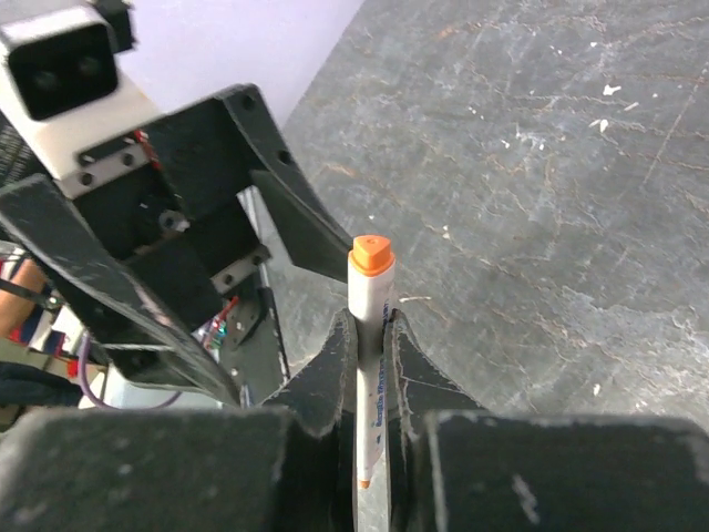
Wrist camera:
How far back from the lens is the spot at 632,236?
0.243m.

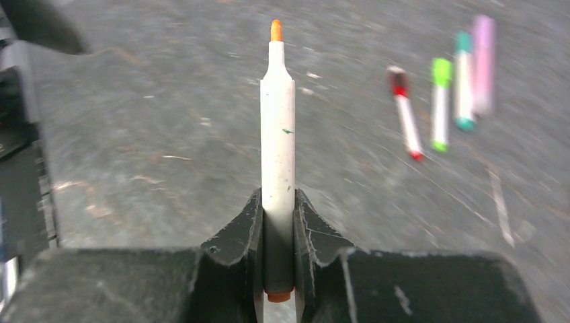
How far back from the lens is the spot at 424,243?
0.244m.

